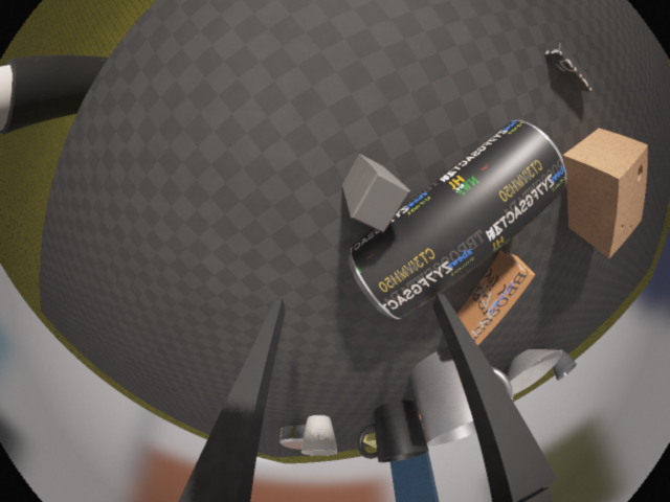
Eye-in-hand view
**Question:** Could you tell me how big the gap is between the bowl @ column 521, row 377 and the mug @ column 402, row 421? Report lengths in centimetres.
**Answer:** roughly 13 centimeters

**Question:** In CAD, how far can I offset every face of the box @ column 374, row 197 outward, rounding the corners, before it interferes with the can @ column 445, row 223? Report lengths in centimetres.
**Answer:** roughly 1 centimeter

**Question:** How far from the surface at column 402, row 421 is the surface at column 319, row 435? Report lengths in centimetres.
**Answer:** roughly 12 centimeters

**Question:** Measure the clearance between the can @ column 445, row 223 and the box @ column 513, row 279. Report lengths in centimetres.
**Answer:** roughly 5 centimeters

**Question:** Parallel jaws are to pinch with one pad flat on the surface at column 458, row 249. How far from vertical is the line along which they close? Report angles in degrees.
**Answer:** roughly 15°

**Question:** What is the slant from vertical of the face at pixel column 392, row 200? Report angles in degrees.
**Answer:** roughly 90°

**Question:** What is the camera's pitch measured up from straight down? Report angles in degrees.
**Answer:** roughly 31°

